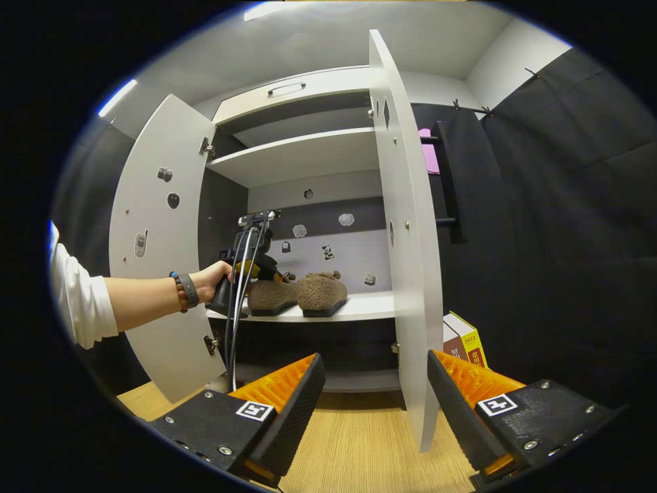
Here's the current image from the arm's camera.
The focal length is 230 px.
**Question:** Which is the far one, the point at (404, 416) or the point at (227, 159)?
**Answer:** the point at (227, 159)

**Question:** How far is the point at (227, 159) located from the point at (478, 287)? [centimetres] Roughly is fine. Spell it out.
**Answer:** ninety-eight centimetres

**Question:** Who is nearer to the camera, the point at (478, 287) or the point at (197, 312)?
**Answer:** the point at (197, 312)

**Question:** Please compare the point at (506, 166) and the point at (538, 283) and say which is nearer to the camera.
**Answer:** the point at (538, 283)

